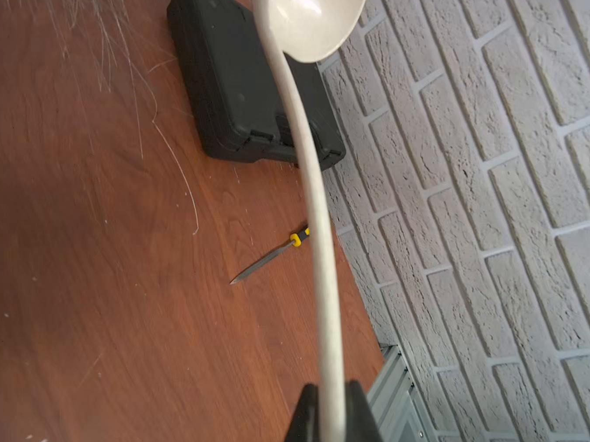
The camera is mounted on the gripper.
1. Compared with the yellow-collared screwdriver at pixel (295, 240), is the spot at pixel (150, 301) closer to the camera?
yes
2. For the spot at pixel (138, 381) and the spot at pixel (572, 251), whose distance to the camera is larger?
spot at pixel (572, 251)
3. please estimate depth for the spot at pixel (480, 338)
(in cm) Leave out the unit.
43.3
